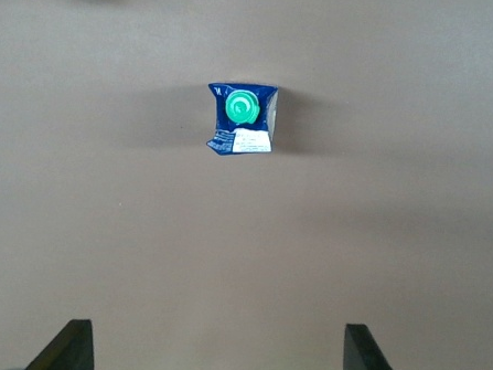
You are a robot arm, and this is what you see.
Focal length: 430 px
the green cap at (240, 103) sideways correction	Right 5 millimetres.
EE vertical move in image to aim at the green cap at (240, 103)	Up.
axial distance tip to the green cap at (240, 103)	269 millimetres.
